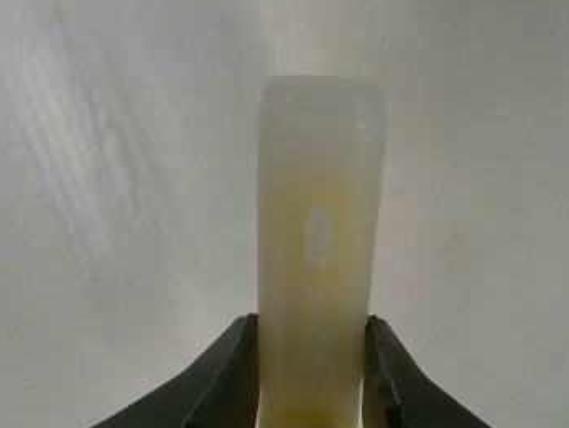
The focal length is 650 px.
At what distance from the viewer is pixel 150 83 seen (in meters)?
0.227

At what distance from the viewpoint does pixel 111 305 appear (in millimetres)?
248

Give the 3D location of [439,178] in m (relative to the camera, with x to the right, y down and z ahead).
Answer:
(0.059, -0.013, 0.241)

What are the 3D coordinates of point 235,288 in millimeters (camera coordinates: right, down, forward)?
(-18, 29, 249)

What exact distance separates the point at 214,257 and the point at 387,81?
90mm

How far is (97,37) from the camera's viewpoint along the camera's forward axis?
0.222 meters

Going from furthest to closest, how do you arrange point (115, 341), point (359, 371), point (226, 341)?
point (115, 341)
point (359, 371)
point (226, 341)

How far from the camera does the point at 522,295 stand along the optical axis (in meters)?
0.256

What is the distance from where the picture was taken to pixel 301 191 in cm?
13.0

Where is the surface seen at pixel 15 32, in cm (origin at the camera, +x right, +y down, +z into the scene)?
(-8.7, -5.9, 22.1)

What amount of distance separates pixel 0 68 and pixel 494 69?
0.169 m

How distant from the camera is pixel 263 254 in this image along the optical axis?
137 mm

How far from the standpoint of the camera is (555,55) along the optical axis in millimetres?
230

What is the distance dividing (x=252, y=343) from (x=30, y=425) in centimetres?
17.3

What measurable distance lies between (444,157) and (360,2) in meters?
0.063

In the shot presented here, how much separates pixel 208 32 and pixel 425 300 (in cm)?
12.9

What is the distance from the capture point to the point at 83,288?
24.6 centimetres

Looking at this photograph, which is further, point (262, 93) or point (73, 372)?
point (73, 372)

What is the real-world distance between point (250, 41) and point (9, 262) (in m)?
0.118

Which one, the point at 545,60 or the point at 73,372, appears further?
the point at 73,372

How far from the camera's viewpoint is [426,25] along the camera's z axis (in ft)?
0.741

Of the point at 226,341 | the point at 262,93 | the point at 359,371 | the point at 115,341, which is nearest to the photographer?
the point at 226,341

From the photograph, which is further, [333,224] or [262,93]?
[262,93]
